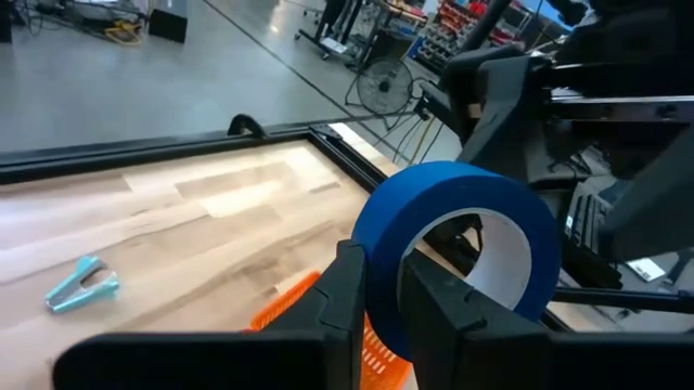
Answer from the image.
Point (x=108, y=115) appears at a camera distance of 212.3 cm.
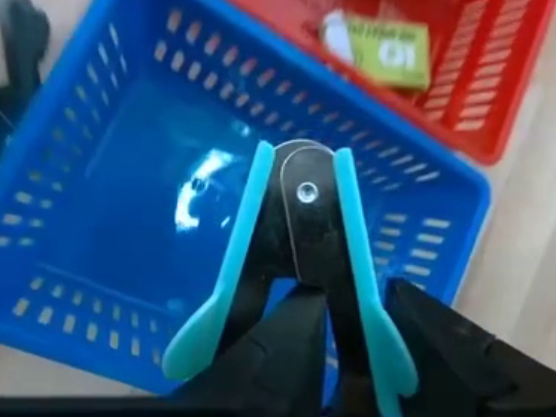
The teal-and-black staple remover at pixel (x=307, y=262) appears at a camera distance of 9.8 cm.
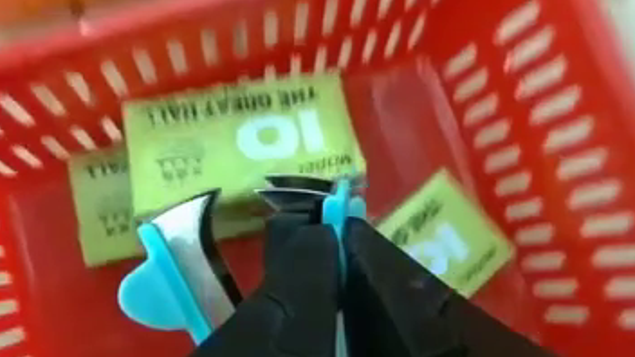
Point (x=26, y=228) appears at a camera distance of 17.7 cm.
